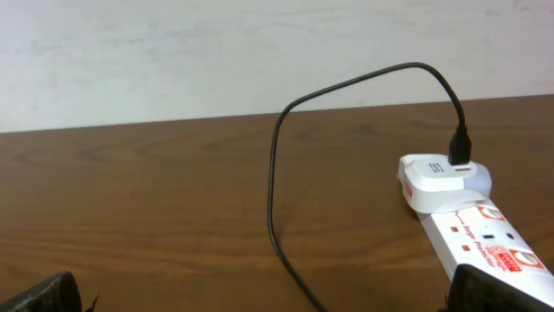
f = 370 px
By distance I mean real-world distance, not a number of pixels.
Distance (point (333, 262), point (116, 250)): 21.1 centimetres
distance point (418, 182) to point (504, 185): 12.7 centimetres
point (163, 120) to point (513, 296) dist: 62.0 centimetres
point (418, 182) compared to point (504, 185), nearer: point (418, 182)
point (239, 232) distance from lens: 35.9 centimetres
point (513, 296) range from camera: 7.8 centimetres
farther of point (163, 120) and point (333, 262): point (163, 120)
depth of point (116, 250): 35.1 centimetres
